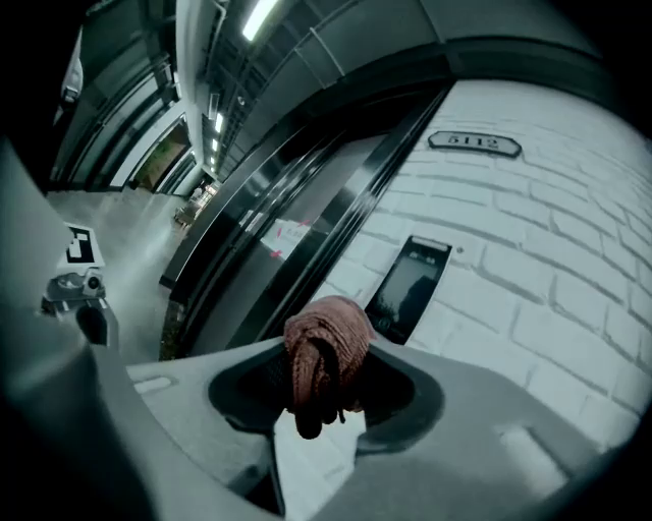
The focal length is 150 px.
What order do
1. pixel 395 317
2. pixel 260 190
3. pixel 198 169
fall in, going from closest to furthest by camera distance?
pixel 395 317 → pixel 260 190 → pixel 198 169

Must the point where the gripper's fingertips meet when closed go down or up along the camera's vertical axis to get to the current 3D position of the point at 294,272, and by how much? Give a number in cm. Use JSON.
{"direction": "up", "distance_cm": 2.7}

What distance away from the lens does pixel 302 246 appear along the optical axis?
13.41 inches

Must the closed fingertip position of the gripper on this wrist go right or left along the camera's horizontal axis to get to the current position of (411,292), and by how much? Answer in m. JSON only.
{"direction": "right", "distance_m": 0.120}

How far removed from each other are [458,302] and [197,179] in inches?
298.42

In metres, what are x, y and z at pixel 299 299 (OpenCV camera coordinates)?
(-0.057, 0.080, 0.298)

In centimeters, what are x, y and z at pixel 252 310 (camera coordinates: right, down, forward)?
(-17.5, 11.9, 32.7)

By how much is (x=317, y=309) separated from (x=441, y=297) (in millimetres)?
196

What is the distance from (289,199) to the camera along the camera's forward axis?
3.587 ft

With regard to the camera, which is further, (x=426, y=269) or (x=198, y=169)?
(x=198, y=169)

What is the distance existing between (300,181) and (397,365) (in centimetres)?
124.5

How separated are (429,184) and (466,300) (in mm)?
260

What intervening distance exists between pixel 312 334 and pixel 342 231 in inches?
10.49

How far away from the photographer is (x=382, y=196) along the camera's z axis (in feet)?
1.12

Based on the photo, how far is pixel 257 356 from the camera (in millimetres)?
68

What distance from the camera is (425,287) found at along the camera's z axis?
18.4cm

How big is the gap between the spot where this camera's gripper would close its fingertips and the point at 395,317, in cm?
12.7

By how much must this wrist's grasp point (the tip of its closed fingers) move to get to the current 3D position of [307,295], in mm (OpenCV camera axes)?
(-34, 19, 195)

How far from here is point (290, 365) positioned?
0.257 ft

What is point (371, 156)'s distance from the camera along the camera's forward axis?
1.278 feet

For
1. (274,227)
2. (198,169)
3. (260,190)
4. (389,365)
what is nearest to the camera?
(389,365)

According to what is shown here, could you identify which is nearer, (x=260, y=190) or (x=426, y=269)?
(x=426, y=269)

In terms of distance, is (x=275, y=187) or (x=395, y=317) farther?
(x=275, y=187)

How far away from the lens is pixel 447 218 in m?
0.23

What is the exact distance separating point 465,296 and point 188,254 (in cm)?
240.9

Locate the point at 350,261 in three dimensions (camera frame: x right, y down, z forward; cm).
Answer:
(4.7, 0.3, 30.3)

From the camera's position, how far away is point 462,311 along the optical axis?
0.532 ft
